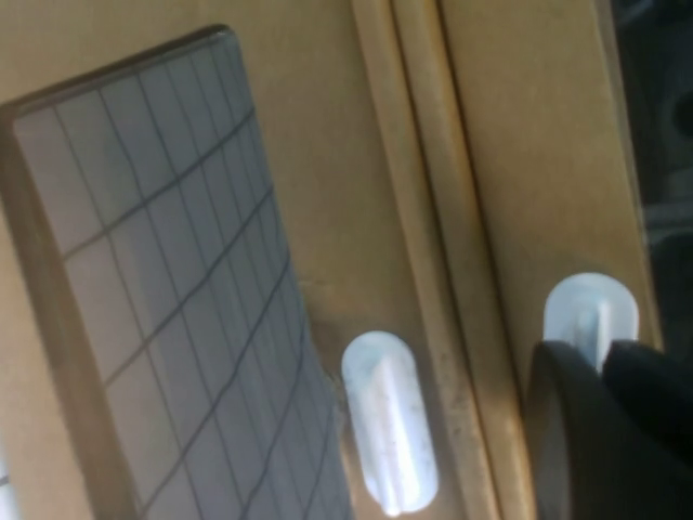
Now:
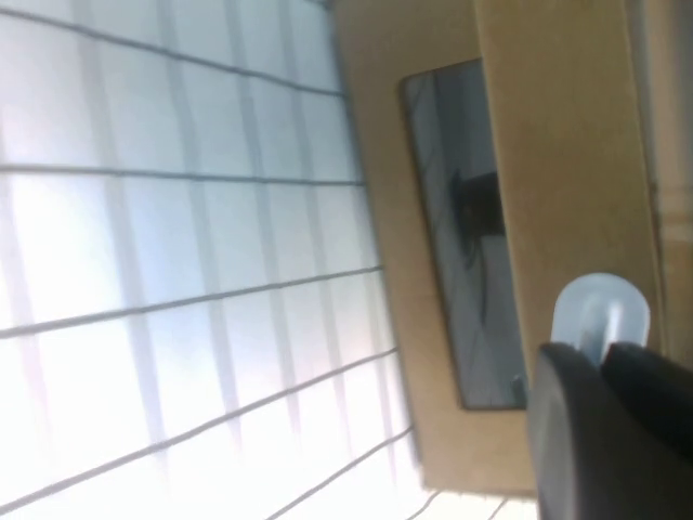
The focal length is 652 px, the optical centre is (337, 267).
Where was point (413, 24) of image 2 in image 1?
out of view
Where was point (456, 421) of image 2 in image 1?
out of view
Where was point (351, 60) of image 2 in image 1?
out of view
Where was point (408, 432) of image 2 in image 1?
out of view
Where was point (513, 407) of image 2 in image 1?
out of view
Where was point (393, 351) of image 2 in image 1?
out of view
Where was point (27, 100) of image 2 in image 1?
out of view
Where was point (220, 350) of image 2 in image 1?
out of view
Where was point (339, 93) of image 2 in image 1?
out of view
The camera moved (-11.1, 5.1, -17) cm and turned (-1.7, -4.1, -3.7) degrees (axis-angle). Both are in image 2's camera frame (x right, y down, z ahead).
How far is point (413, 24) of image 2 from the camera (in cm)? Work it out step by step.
Match in image 1: out of view, so can't triangulate
Depth ≈ 33.2 cm
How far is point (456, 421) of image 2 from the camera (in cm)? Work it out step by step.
Match in image 1: out of view, so can't triangulate
Depth ≈ 36.4 cm
